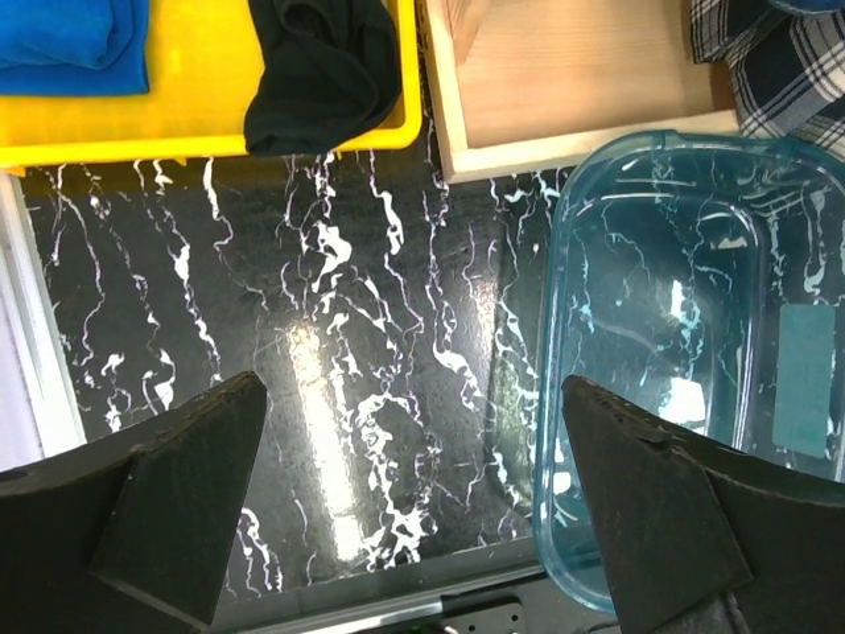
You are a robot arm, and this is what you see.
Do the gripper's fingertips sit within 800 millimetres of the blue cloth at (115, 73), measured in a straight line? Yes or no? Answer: yes
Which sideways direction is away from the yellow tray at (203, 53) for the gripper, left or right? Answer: right
